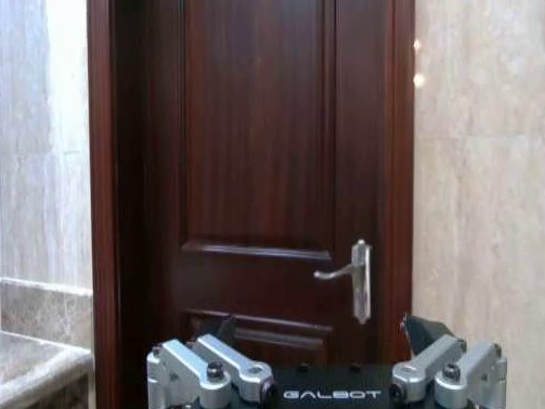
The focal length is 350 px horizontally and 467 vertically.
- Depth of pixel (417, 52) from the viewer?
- 683mm
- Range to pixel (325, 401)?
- 120mm
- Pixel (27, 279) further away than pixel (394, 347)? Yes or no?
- yes
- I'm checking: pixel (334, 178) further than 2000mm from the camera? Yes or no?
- no
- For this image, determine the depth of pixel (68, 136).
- 1050mm
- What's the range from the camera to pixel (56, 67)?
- 1067mm
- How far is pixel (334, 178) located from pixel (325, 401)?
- 752mm
